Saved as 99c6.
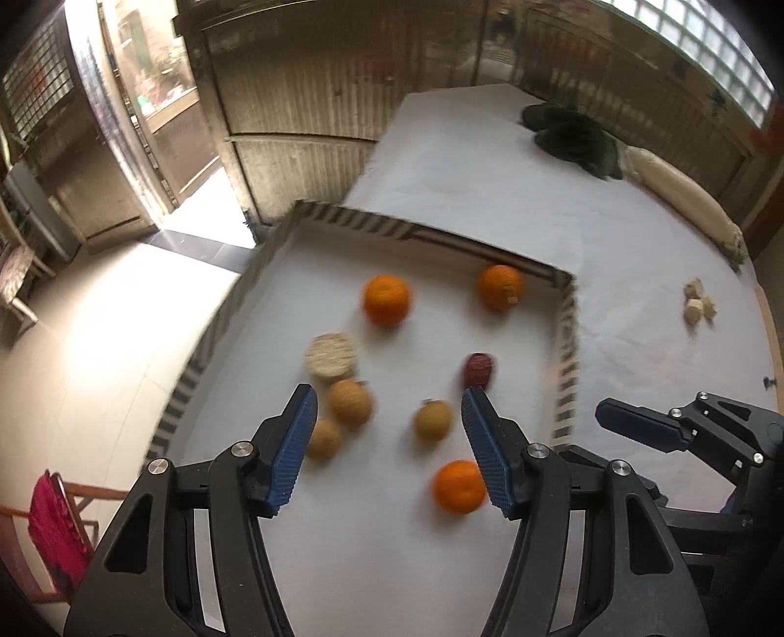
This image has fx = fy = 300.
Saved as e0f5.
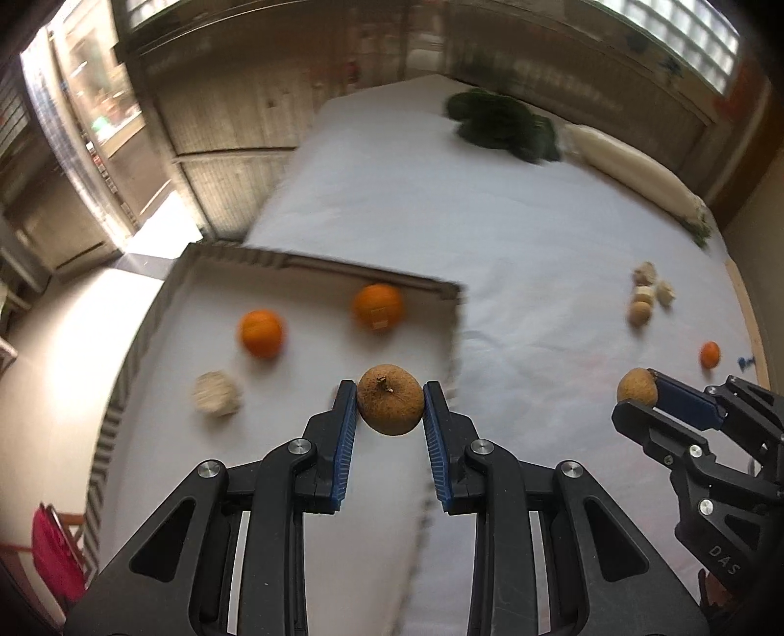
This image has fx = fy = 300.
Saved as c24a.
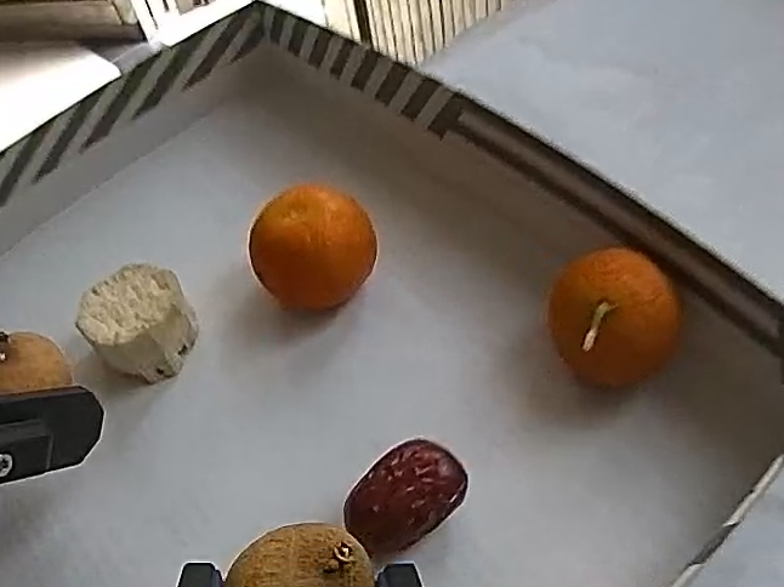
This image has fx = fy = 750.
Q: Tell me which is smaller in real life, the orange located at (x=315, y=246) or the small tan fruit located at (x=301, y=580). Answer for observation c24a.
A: the small tan fruit
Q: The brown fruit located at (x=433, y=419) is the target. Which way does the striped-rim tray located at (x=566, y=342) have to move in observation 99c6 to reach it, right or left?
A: left
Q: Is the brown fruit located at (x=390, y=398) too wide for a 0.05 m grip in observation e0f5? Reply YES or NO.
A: NO
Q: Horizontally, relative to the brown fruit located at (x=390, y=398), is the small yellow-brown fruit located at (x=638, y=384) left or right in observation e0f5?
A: right
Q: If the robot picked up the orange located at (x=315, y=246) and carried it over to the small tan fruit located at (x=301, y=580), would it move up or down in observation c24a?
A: down
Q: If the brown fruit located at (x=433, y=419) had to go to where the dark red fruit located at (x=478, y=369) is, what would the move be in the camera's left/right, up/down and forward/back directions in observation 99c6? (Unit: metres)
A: 0.029 m right, 0.025 m up and 0.016 m forward
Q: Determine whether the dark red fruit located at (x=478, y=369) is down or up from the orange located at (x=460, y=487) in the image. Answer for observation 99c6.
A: up
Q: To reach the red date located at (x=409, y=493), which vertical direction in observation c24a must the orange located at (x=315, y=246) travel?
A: down
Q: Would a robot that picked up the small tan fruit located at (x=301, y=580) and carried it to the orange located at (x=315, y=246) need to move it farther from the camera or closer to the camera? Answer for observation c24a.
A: farther
